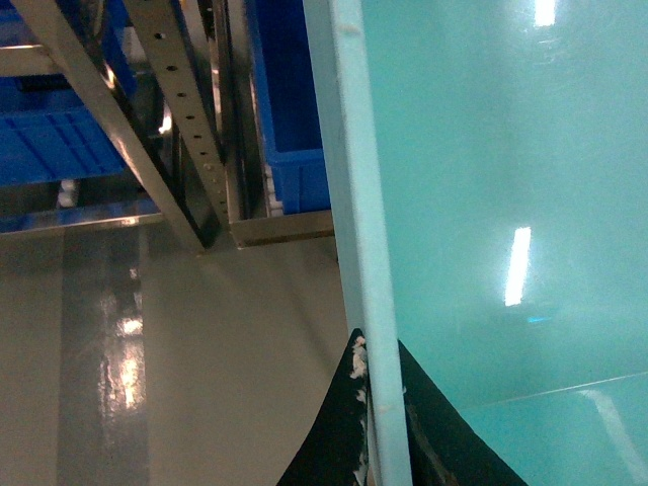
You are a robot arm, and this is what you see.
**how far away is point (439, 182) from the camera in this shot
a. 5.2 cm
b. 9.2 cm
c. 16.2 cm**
c.

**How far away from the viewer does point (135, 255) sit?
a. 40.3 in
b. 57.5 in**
a.

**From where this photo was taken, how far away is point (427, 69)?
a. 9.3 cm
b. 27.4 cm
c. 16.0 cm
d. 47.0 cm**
c.

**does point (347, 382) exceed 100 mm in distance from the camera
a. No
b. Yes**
a.

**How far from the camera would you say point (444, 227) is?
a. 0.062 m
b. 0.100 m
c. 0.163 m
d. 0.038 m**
c.

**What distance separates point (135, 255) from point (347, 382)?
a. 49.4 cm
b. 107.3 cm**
b.

